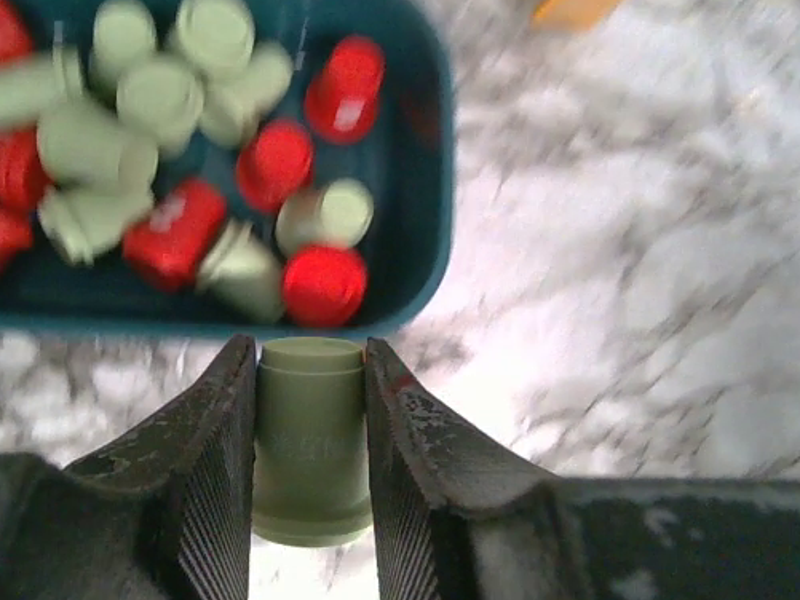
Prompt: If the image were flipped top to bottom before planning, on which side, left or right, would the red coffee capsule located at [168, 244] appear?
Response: left

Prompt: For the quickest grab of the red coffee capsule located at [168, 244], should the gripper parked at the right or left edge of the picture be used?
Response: left

